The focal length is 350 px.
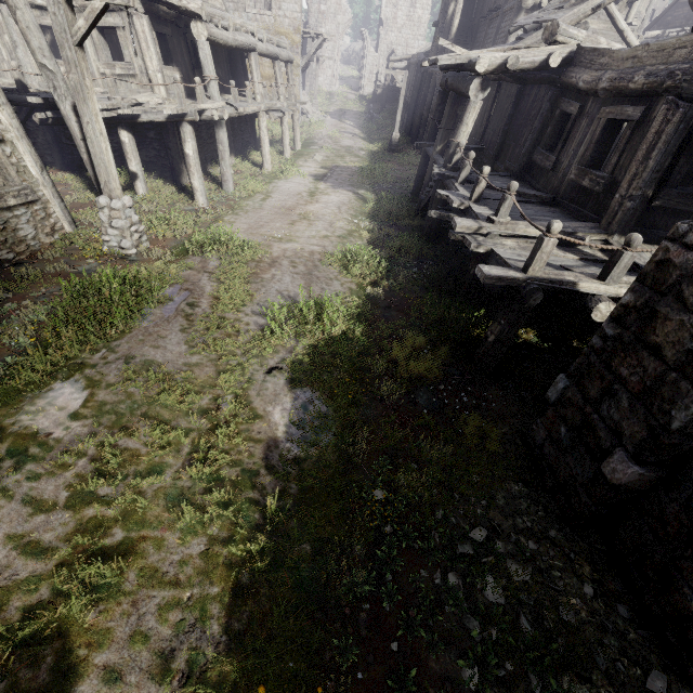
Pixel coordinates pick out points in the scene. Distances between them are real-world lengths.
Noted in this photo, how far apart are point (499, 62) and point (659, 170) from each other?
5463 millimetres

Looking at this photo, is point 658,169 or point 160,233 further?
point 160,233

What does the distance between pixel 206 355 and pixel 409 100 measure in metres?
36.9

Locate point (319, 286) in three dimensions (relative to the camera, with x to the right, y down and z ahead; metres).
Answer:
(-0.60, -1.35, 7.79)

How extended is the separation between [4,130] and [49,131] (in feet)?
27.2

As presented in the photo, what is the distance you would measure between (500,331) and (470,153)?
5.67 metres

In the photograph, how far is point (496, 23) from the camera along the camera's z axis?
20422mm

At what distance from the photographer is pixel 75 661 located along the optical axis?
2.66 metres

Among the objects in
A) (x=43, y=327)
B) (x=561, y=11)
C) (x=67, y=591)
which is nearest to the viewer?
(x=67, y=591)

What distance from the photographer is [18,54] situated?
12.1 m

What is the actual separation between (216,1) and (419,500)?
2242 centimetres

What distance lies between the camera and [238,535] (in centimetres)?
346

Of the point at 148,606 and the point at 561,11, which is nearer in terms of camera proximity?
the point at 148,606

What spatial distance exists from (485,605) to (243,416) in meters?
3.42

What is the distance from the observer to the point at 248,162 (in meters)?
17.6

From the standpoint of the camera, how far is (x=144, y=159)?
44.8 ft

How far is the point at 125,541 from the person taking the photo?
3.35 meters

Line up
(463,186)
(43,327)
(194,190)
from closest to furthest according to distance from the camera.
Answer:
1. (43,327)
2. (463,186)
3. (194,190)

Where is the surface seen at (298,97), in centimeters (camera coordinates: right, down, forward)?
(-405, -2087, 2909)

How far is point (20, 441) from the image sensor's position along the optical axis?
4023 mm

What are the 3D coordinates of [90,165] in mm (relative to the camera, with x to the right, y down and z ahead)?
(-7160, -5071, 9688)

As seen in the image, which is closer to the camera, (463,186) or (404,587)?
(404,587)

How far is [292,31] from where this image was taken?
26.6 metres
